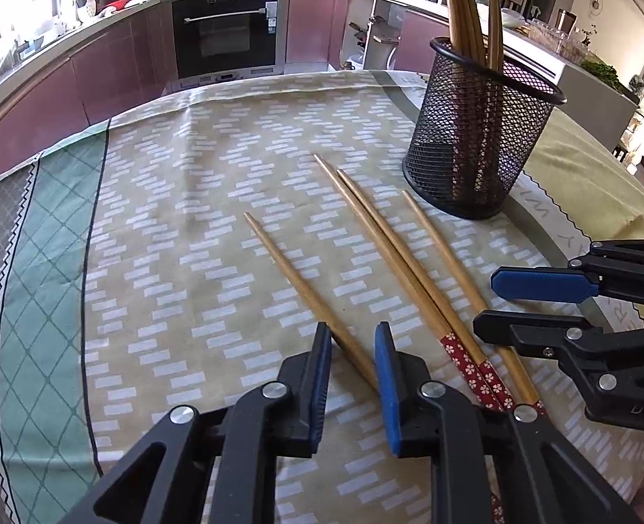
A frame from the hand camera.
1. What's the distance to the spot at pixel (128, 102) from the camera position?
a: 179 centimeters
b: 110 centimeters
c: 67 centimeters
b
2. Need depth of the spot at pixel (536, 116) from the camera.
a: 23 centimeters
b: 12 centimeters
b
3. How far does the spot at pixel (143, 463) lie from the point of view of this shot?
a: 10 centimeters
b: 3 centimeters
c: 1 centimeter
d: 5 centimeters
d
4. How much distance separates the camera from the spot at pixel (567, 201)?
a: 8 centimeters
b: 21 centimeters
c: 12 centimeters
b
